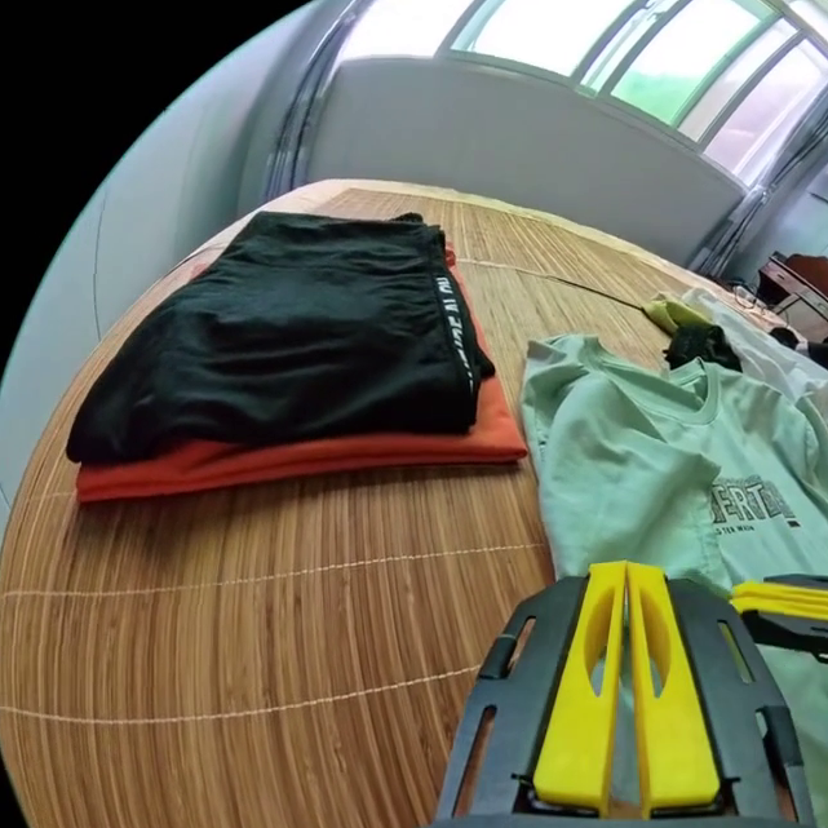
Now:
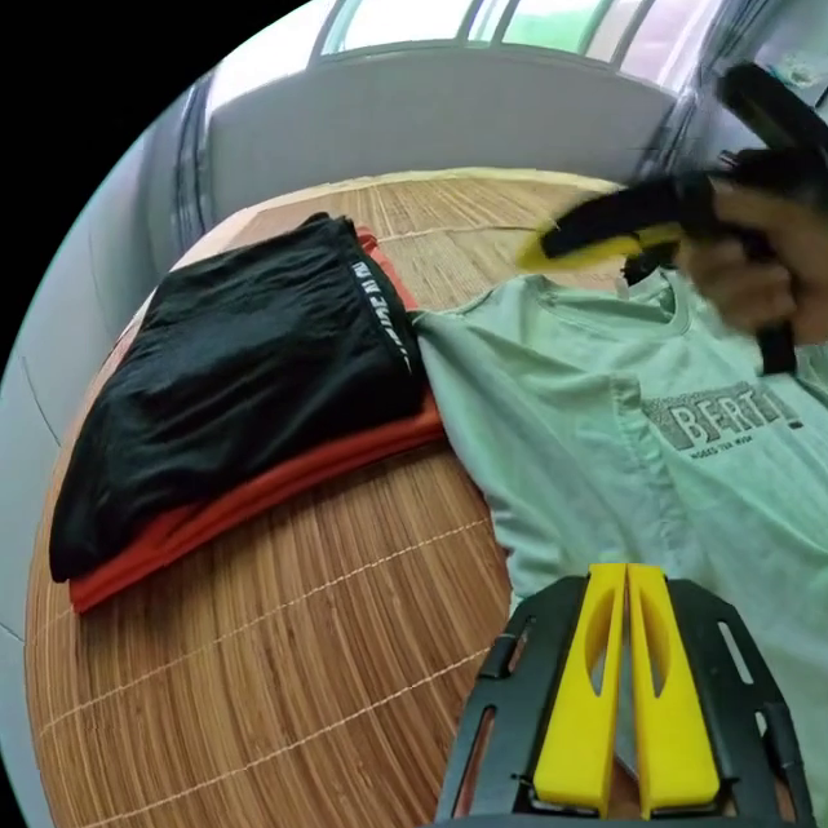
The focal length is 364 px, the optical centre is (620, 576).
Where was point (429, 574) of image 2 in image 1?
[448, 582]
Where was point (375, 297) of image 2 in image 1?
[453, 317]
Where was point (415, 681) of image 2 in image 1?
[413, 678]
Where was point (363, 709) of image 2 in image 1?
[354, 693]
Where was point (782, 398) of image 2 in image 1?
[784, 497]
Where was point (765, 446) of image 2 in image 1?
[763, 537]
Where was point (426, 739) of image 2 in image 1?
[412, 736]
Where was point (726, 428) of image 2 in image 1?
[732, 514]
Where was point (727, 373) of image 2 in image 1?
[742, 465]
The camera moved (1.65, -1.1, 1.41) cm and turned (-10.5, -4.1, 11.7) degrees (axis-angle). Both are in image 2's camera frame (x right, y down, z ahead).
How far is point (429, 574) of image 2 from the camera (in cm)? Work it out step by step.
Match in image 1: (448, 582)
Lens distortion: too large to triangulate
Estimated depth ≈ 15.7 cm
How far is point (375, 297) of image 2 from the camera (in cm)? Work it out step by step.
Match in image 1: (453, 317)
Lens distortion: too large to triangulate
Estimated depth ≈ 15.9 cm
